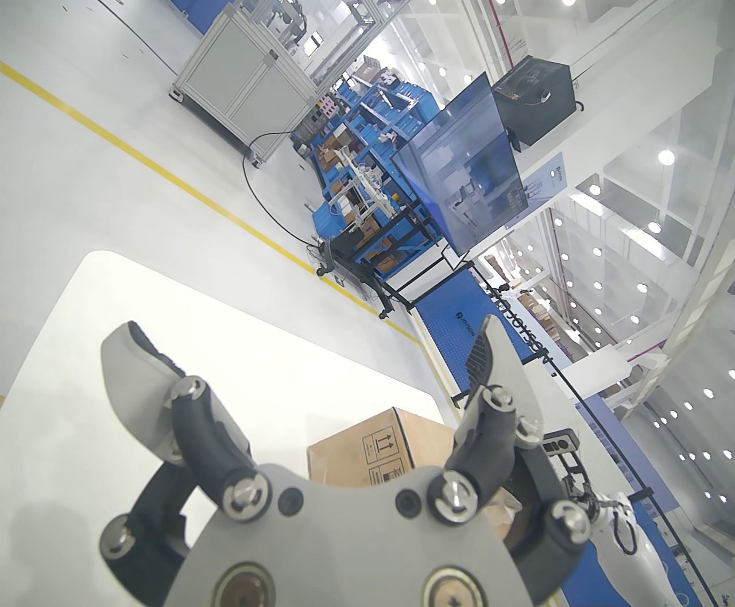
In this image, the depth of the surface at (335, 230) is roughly ten feet.
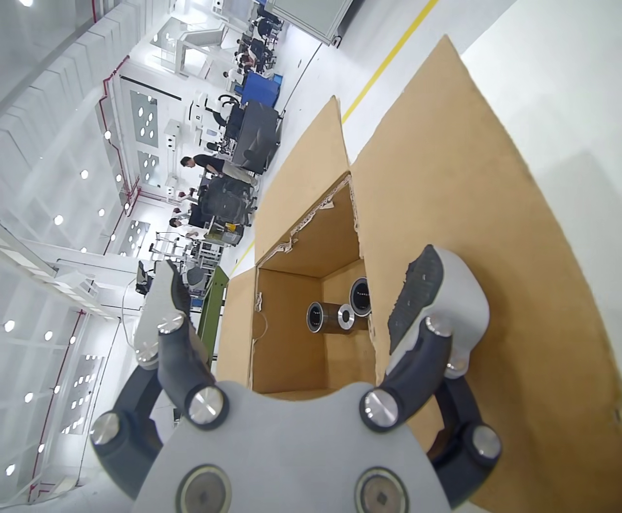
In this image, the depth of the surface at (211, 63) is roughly seventeen feet.
